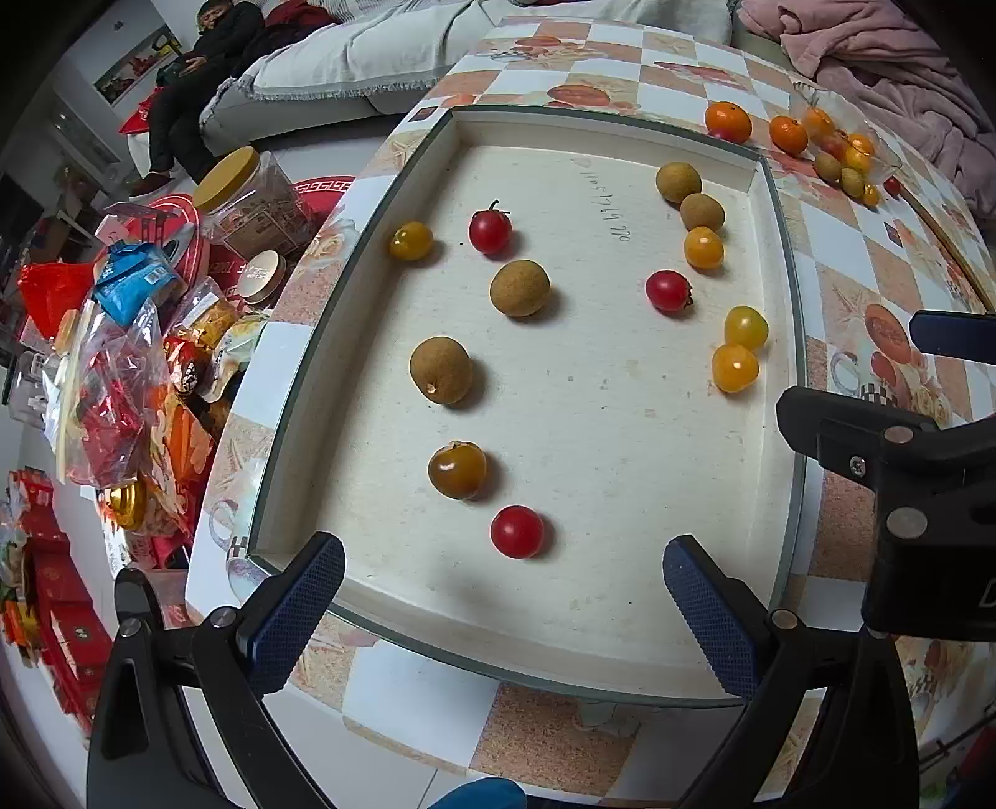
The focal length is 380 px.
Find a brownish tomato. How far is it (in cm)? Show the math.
Pixel: (456, 470)
Opposite edges: (441, 493), (476, 444)
Size in pixels = √((476 - 441)² + (493 - 444)²) = 60 px
Physical size ≈ 2.3 cm
Distance from the camera = focal length × physical size / size in pixels = 380 × 2.3 / 60 = 14.6 cm
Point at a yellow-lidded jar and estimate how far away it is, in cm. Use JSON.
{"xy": [249, 198], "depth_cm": 33.4}
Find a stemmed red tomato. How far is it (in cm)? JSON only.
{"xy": [490, 231], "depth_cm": 17.2}
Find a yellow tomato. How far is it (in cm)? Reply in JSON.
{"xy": [411, 241], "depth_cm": 17.8}
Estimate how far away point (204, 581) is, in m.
0.164
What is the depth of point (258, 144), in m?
1.248
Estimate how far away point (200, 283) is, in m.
0.405
